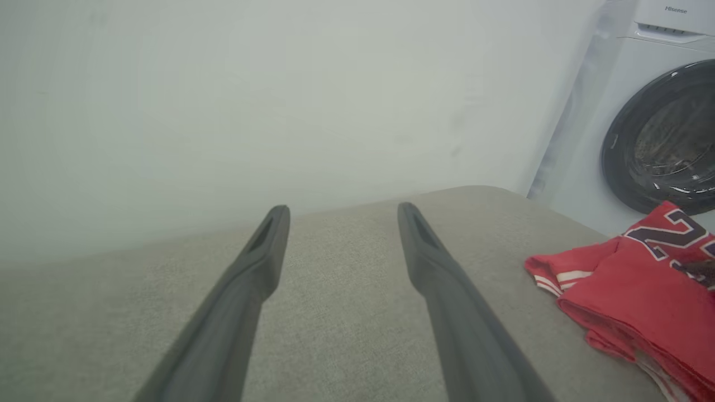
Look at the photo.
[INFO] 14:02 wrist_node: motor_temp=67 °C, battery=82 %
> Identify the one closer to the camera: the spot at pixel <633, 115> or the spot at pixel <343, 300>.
The spot at pixel <343, 300>.
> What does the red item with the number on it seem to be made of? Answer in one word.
Fabric
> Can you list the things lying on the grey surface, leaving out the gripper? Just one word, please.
Jersey
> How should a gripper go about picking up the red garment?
Pinch a fold of the cloth gently and lift it slowly so it doesn't snag or slip.
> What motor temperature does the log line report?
The log reports a motor temperature of 67 °C.
